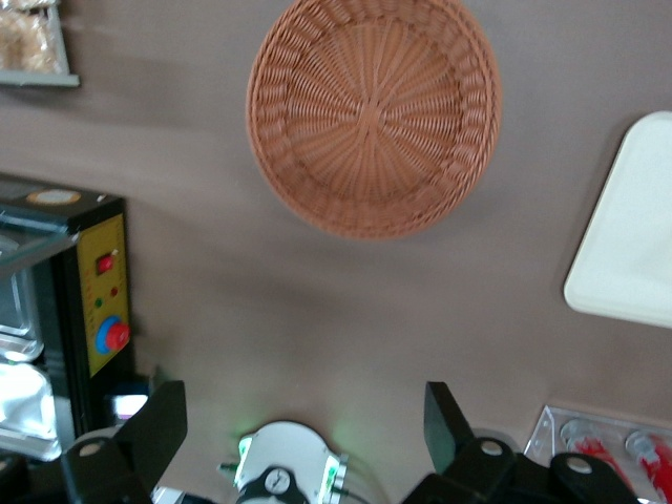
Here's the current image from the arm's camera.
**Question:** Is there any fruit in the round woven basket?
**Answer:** No, it's empty.

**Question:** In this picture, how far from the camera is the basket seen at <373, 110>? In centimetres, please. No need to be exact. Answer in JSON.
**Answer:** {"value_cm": 51}

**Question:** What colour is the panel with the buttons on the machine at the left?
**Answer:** Yellow

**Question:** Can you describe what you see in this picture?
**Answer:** A round woven basket and a pale rectangular board or tray sit on a greyish surface, with a black and yellow machine on the left, red-and-clear items in a clear container at the lower right, and a small white device between dark gripper fingers at the bottom.

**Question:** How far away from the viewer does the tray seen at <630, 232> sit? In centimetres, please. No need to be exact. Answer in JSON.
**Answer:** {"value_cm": 53}

